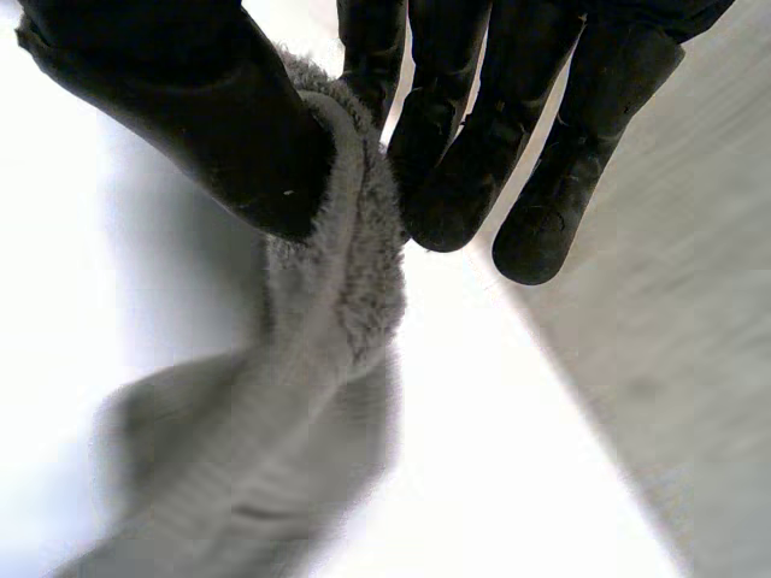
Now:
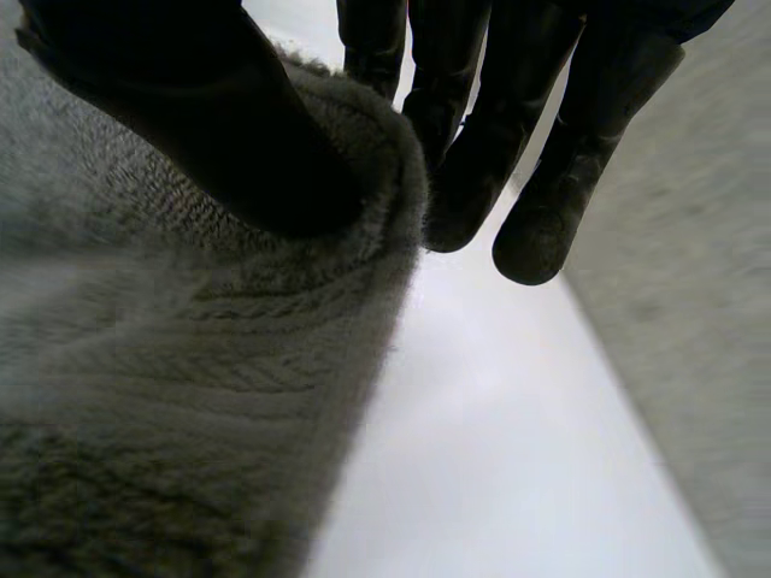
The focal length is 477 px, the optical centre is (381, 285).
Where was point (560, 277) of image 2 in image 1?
[549, 355]
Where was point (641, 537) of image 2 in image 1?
out of view
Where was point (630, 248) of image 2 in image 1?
[619, 323]
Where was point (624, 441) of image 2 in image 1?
[637, 538]
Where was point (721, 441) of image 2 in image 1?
[744, 535]
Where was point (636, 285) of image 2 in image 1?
[630, 362]
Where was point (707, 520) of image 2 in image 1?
out of view
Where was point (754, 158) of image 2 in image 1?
[733, 230]
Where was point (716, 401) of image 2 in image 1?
[731, 488]
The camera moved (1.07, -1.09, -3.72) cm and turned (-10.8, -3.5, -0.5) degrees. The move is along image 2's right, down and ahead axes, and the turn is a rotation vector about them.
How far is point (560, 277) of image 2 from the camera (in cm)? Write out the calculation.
Same point in image 1: (549, 355)
Lens distortion: small
Without the rotation = (549, 355) rotated by (10.8, 3.5, 0.5) degrees = (580, 267)
Parallax in x = 580 - 560 = 20 px
Pixels from centre = 580 - 381 = 199 px
Depth = (focal length × move right - pixels from centre × move ahead) / parallax = (477 × 1.07 - 199 × (-3.72)) / 20 = (510.39 - (-740.28)) / 20 = 1250.67 / 20 = 62.5 cm
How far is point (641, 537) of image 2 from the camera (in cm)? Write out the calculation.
Same point in image 1: out of view, so can't triangulate
Depth by eye ≈ 47.9 cm
